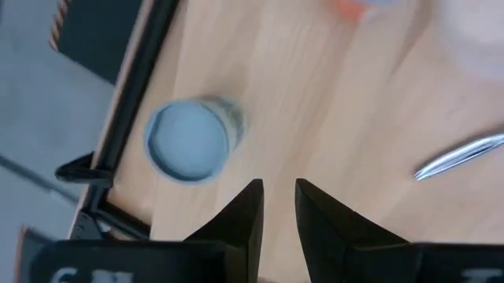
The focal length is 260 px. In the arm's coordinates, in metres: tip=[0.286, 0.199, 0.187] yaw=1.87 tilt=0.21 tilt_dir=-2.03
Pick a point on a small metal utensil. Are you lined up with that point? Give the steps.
Small metal utensil: pixel (483, 145)
Spot straight below the gripper: (287, 132)
Gap right in the picture ≈ 0.203 m
Gap up in the picture ≈ -0.016 m
Picture right, in the arm's axes = (cos(yaw), sin(yaw)) = (cos(1.87), sin(1.87)) = (-0.295, 0.956)
Picture up, in the arm's axes = (-sin(yaw), cos(yaw)) = (-0.956, -0.295)
Move = gap right × picture right + gap up × picture up = 0.203 × (-0.295, 0.956) + (-0.016) × (-0.956, -0.295) = (-0.045, 0.199) m
New position = tip + move = (0.286, 0.199) + (-0.045, 0.199) = (0.241, 0.398) m
Length of the move = √((-0.045)² + 0.199²) = 0.204 m
Lined up (within 0.02 m)? 0.204 ≥ 0.02, so no
